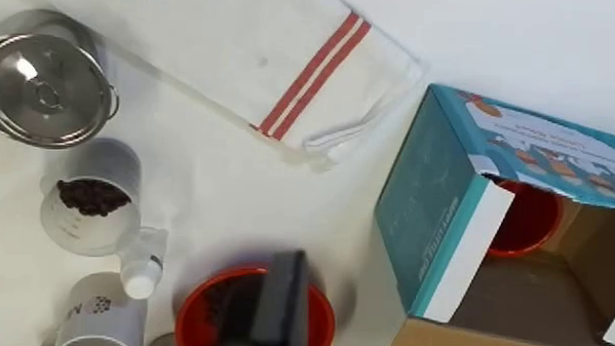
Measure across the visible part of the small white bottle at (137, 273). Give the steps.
Physical span ≈ 7.5 cm
Edge pixels: (134, 299), (145, 227)
Span in the image = √((145 - 134)² + (299 - 227)²) = 73 px
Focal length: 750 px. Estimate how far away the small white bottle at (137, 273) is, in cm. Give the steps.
Distance = focal length × physical span / span in the image = 750 × 7.5 / 73 = 77.1 cm
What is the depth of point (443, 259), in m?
0.632
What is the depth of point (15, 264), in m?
0.775
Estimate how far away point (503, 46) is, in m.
0.714
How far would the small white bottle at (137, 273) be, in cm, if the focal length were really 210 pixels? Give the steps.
Distance = focal length × physical span / span in the image = 210 × 7.5 / 73 = 21.6 cm
